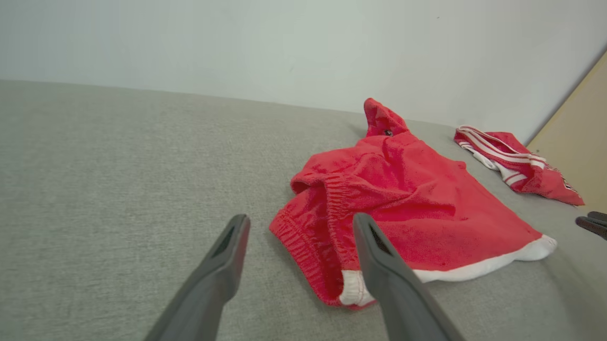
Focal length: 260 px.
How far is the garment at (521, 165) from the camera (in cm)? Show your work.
Physical span ≈ 5.5 cm
Endpoints: (507, 183), (531, 153)
Apparent span = √((531 - 507)² + (183 - 153)²) = 38 px
Distance from the camera = focal length × physical span / apparent span = 260 × 5.5 / 38 = 37.6 cm
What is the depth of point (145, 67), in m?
0.50
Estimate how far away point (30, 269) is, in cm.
13.0
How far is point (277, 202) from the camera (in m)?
0.21
